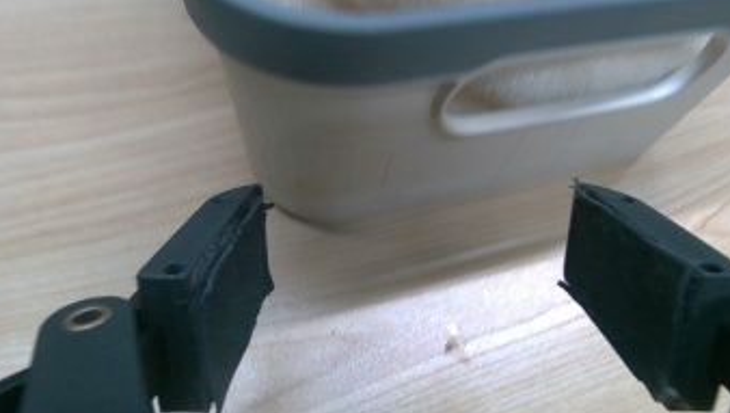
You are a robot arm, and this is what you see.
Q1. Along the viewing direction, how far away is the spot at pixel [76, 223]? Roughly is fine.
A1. ~16 centimetres

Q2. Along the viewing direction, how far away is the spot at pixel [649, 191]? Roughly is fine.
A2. ~19 centimetres

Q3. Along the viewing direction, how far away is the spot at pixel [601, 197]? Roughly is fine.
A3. ~9 centimetres

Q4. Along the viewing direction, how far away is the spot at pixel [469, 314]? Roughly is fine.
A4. ~16 centimetres

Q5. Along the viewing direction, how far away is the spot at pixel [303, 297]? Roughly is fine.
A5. ~15 centimetres

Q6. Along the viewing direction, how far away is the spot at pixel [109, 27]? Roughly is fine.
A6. ~21 centimetres

